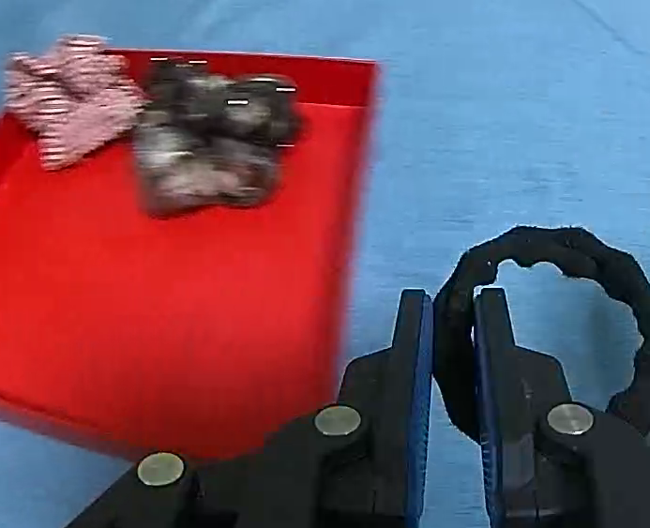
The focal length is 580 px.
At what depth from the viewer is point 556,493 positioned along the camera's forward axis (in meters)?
0.069

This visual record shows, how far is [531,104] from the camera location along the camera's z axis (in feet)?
1.112

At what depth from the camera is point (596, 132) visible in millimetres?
318

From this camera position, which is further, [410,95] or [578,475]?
[410,95]

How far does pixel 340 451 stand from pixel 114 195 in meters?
0.266

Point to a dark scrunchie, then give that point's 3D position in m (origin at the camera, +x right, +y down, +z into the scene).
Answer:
[208, 141], at (-0.061, -0.060, 0.287)

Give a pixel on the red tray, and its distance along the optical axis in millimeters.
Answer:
(83, 282), 278 millimeters

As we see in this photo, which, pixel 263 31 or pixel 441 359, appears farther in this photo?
pixel 263 31

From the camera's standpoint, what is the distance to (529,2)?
0.414 meters

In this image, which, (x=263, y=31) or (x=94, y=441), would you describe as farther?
(x=263, y=31)

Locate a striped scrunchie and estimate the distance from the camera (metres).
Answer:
[70,98], 0.325 metres

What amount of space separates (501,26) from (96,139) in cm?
30.0

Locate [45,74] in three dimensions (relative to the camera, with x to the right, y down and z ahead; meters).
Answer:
(-0.177, -0.104, 0.311)

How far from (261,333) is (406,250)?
82mm

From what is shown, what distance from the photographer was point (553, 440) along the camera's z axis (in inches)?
2.92

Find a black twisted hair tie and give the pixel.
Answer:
(609, 282)

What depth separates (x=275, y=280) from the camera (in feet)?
0.896

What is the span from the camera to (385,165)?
31.8 centimetres

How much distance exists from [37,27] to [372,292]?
15.18 inches

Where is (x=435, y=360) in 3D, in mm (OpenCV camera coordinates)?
(23, 21, 119)

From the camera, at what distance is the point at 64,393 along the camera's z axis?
0.798ft
